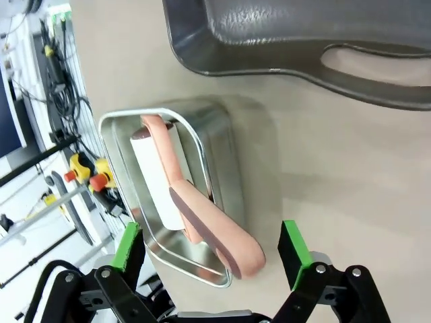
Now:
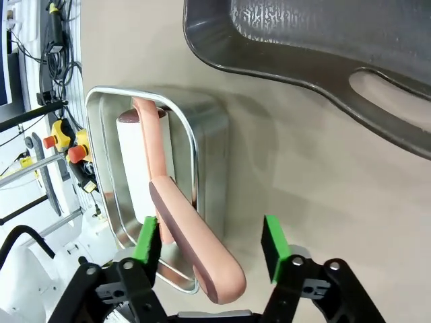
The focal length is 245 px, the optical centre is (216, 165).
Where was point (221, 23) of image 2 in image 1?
[203, 35]
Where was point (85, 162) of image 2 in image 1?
[109, 189]
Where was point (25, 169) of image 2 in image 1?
[50, 206]
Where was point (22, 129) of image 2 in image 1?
[40, 169]
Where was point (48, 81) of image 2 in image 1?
[57, 119]
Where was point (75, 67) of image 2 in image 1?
[82, 101]
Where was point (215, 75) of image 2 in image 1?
[209, 82]
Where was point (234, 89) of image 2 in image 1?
[228, 90]
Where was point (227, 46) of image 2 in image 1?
[212, 54]
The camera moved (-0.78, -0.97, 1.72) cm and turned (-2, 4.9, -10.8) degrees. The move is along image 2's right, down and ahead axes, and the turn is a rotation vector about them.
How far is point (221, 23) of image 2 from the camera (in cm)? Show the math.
Match in image 1: (203, 35)
Lens distortion: too large to triangulate
Depth ≈ 14.0 cm
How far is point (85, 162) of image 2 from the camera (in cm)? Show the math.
Match in image 1: (109, 189)
Lens distortion: too large to triangulate
Depth ≈ 64.8 cm
